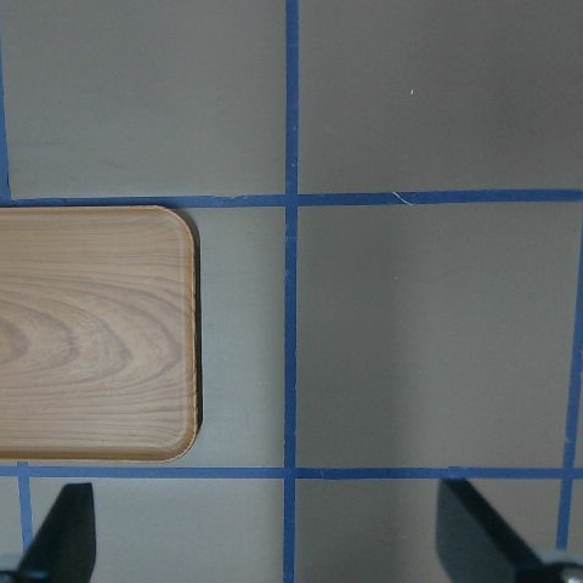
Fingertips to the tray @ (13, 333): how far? around 38.6 cm
